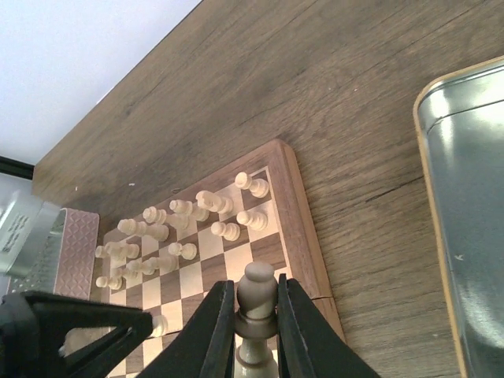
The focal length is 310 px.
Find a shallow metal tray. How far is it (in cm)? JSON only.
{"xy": [459, 109], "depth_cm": 21.0}
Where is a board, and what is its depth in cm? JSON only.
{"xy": [286, 244], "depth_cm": 24.9}
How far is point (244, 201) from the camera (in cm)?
28.7
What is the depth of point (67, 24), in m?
0.502
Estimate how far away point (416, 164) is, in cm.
23.0
